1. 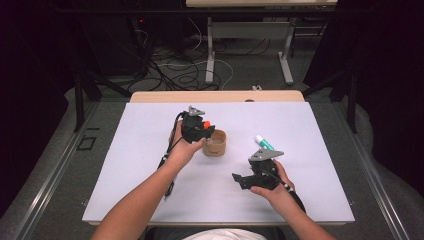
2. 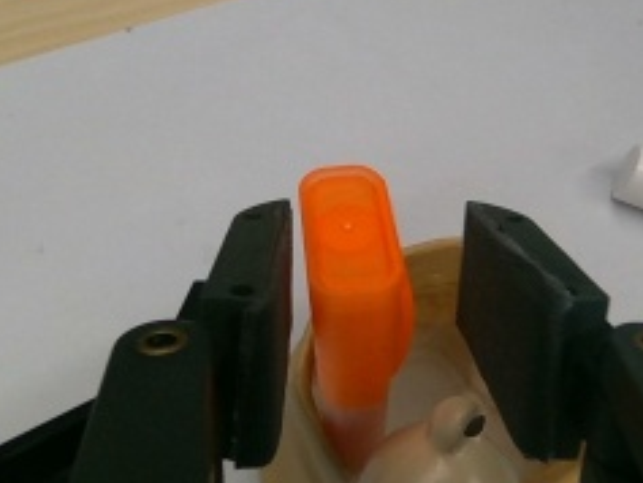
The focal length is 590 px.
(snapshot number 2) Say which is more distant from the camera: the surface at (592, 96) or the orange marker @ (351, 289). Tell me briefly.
Farther: the surface at (592, 96)

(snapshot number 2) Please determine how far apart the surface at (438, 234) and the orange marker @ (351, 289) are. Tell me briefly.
Straight line: 18.0 cm.

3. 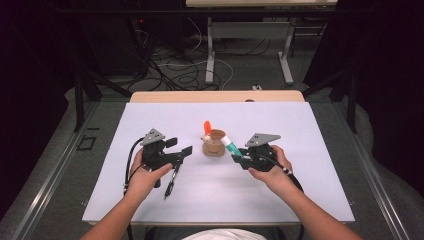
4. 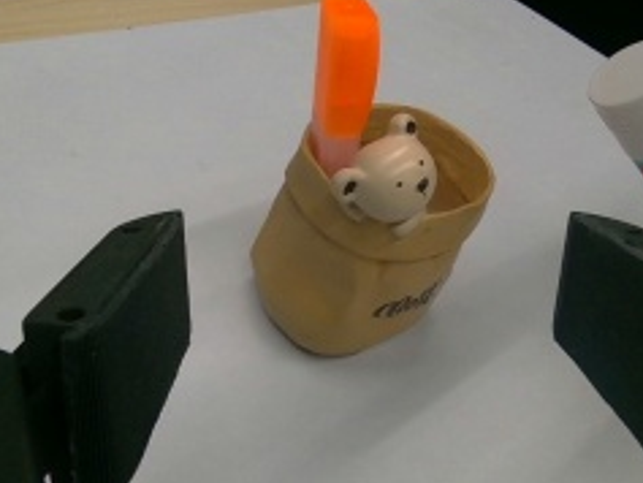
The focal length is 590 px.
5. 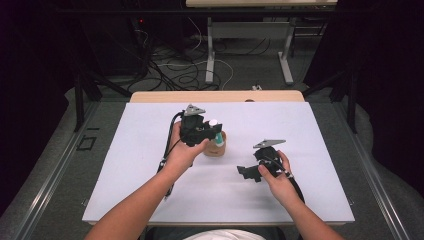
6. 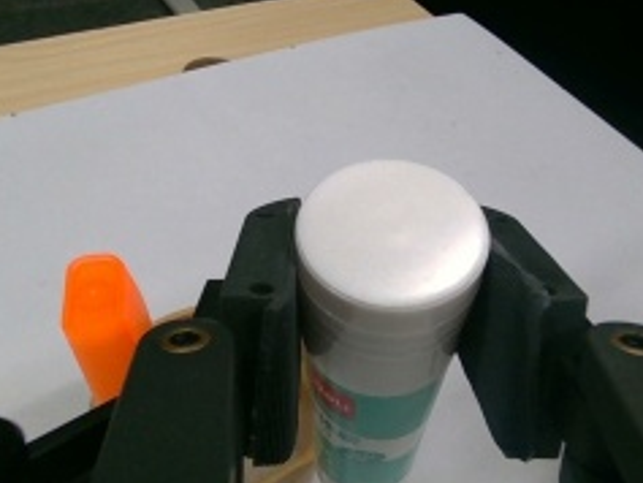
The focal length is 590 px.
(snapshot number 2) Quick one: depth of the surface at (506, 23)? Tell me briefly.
32.9 cm, roughly.

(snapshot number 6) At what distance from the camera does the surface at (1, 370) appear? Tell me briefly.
Looks like 25.2 cm.

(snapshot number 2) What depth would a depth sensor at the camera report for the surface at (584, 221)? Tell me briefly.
Close to 25.4 cm.

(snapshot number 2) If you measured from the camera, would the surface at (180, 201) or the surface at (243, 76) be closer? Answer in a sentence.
I'd say the surface at (180, 201).

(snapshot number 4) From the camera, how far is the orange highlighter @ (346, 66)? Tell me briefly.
17.8 cm.

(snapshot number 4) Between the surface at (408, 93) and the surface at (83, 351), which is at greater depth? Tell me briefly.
Farther: the surface at (408, 93)

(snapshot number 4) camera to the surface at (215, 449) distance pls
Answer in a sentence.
I'd estimate 20.6 cm.

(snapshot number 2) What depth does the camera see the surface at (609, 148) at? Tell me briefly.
Close to 28.0 cm.

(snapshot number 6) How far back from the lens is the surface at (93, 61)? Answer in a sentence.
It's 42.6 cm away.

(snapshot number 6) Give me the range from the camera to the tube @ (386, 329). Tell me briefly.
About 8.9 cm from the camera.

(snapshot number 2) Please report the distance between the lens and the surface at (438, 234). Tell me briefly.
About 24.5 cm.

